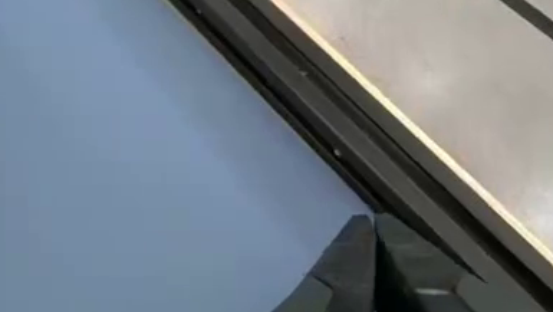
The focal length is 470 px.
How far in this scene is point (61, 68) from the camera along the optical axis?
171 millimetres

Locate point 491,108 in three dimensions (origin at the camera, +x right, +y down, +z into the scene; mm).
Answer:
(571, -126, 1191)

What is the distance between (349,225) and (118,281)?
74 mm

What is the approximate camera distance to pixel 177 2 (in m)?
0.18

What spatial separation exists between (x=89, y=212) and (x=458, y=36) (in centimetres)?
135.2

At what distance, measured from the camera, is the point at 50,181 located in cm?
15.0

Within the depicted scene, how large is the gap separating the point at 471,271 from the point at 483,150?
1104 millimetres

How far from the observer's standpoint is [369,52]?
1268mm

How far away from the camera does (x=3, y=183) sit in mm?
150

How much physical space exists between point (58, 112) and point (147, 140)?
0.103 ft

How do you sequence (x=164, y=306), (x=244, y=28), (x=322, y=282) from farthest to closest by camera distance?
(x=244, y=28) > (x=164, y=306) > (x=322, y=282)

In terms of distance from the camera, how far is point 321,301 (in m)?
0.07

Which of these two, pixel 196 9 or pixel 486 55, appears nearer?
pixel 196 9

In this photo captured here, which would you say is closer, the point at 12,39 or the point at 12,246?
the point at 12,246

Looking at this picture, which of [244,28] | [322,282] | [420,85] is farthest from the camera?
[420,85]

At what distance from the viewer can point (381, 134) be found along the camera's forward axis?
14.4cm

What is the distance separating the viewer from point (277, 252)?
0.463ft

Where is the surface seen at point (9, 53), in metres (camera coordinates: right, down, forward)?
(-0.092, -0.035, 0.173)

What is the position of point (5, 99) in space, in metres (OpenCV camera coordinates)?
(-0.089, -0.018, 0.164)

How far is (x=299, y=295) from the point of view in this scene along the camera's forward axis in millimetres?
68

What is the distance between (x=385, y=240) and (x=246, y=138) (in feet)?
0.27

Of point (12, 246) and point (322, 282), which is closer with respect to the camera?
point (322, 282)

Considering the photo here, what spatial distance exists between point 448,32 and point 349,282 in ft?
4.57
